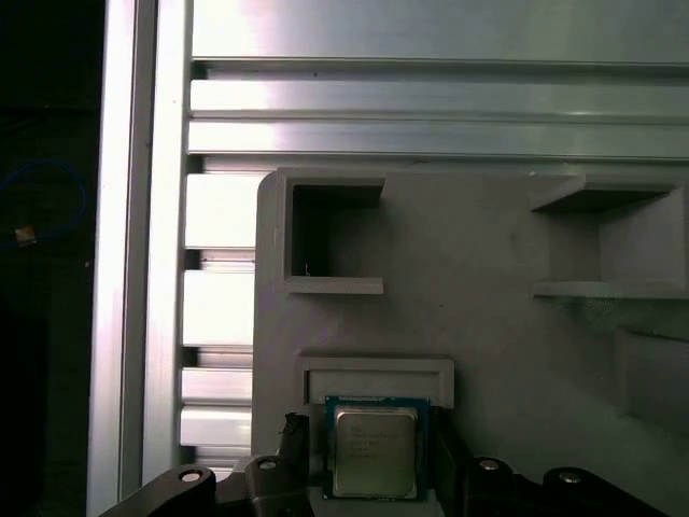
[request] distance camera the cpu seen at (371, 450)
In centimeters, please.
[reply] 14.9
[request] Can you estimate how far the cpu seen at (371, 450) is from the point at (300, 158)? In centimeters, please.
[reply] 11.6
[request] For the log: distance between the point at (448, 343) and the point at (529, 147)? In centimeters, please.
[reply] 8.8
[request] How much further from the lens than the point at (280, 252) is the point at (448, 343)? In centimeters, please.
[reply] 3.9
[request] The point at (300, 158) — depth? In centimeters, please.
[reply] 17.7
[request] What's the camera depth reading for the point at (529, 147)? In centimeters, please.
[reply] 17.6
